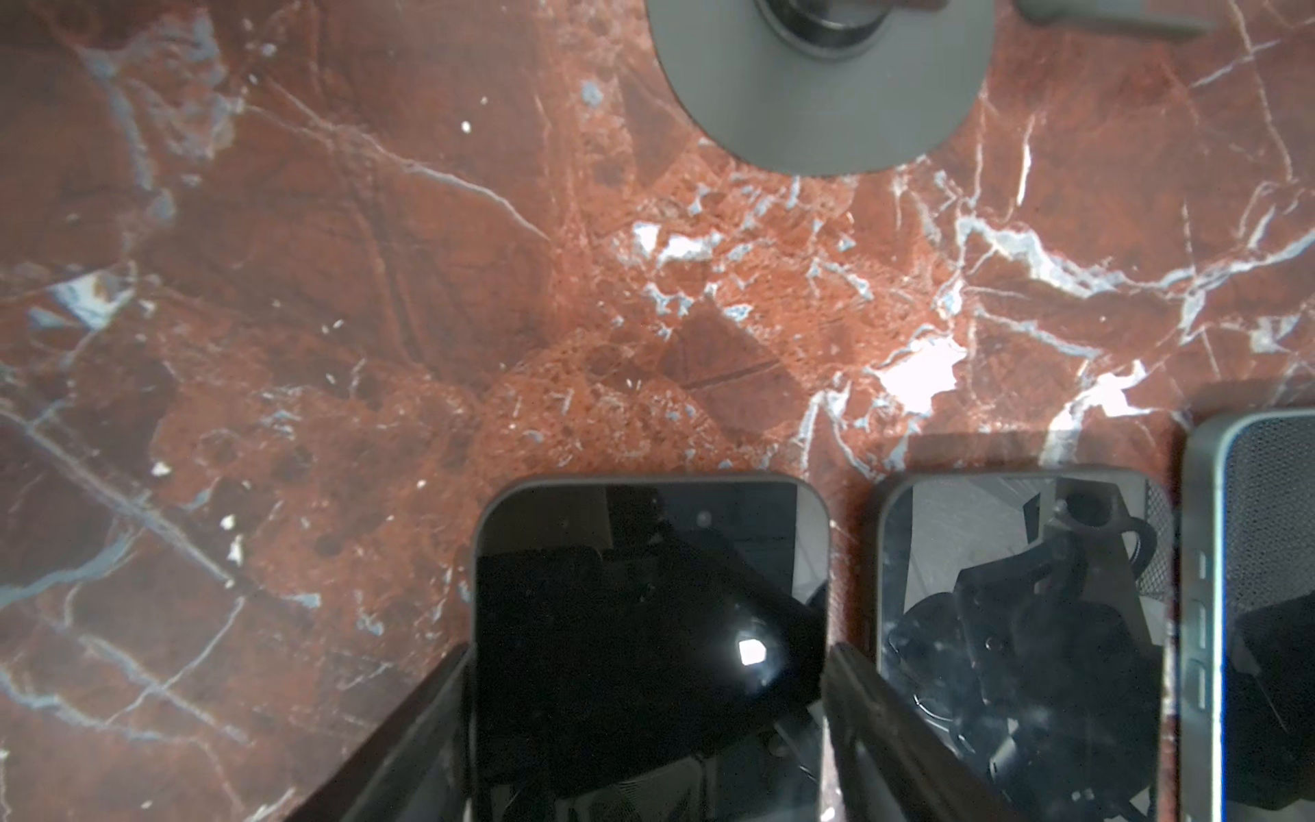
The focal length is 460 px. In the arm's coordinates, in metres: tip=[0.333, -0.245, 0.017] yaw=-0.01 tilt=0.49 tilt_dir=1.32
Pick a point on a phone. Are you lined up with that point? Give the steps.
Phone: pixel (646, 709)
Going straight down, the gripper lands at: (651, 676)
Error right in the picture ≈ -0.002 m
Error up in the picture ≈ -0.005 m
Picture right, in the arm's axes = (cos(yaw), sin(yaw)) = (cos(-0.01), sin(-0.01)) = (1.000, -0.010)
Picture up, in the arm's axes = (-sin(yaw), cos(yaw)) = (0.010, 1.000)
Move = error right × picture right + error up × picture up = -0.002 × (1.000, -0.010) + (-0.005) × (0.010, 1.000) = (-0.002, -0.005) m
Goal = tip + move = (0.333, -0.245) + (-0.002, -0.005) = (0.331, -0.250) m
Distance to move = √((-0.002)² + (-0.005)²) = 0.005 m
Lined up (within 0.02 m)? 0.005 < 0.02, so yes
